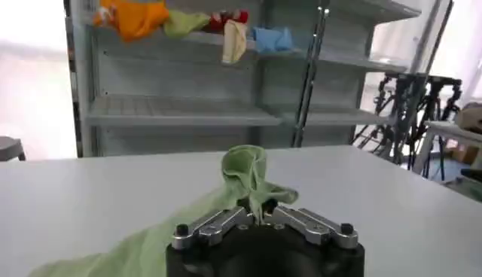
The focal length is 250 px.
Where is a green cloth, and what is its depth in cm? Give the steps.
Position in the image: (183, 23)
Edge pixels: (164, 22), (203, 26)
Span in pixels = sqrt((203 - 164)^2 + (26 - 22)^2) = 39 px
Real span: about 14.3 cm
Depth = focal length * real span / span in pixels = 250 * 14.3 / 39 = 91.7 cm
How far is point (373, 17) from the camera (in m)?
1.706
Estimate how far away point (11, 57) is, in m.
1.221
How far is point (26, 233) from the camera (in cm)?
29.4
